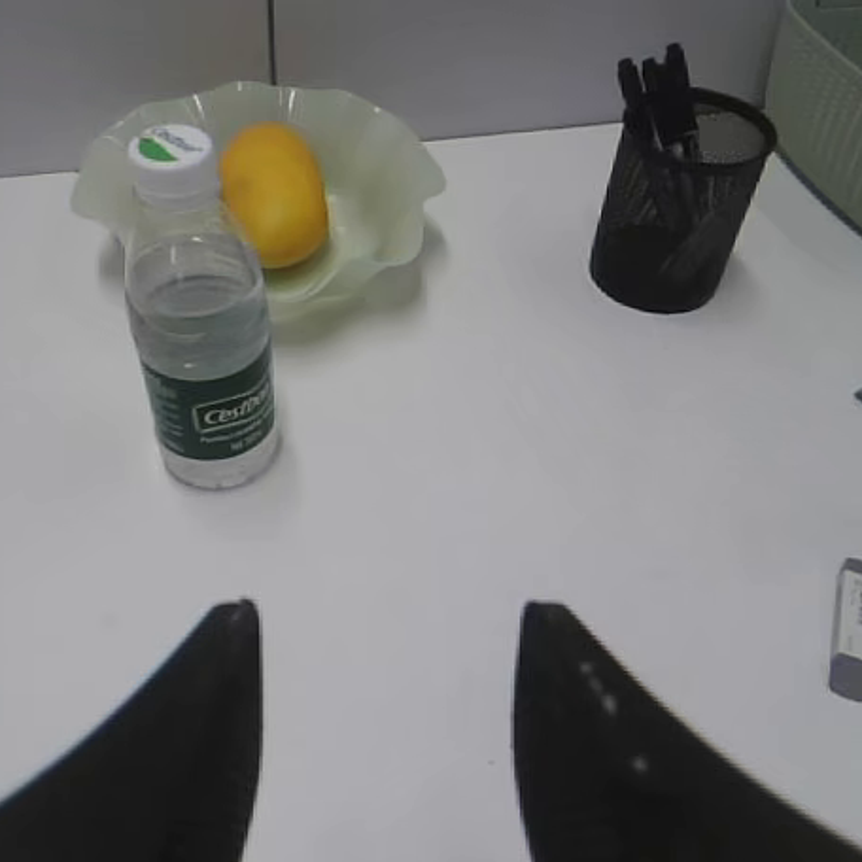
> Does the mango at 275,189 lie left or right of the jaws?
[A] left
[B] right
A
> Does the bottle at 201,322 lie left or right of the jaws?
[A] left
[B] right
A
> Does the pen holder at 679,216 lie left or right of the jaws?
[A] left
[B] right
B
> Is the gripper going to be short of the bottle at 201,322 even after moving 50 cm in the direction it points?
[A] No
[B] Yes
A
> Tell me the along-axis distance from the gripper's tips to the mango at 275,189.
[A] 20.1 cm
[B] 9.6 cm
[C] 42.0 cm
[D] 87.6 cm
C
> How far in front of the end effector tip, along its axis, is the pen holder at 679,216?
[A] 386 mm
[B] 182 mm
A
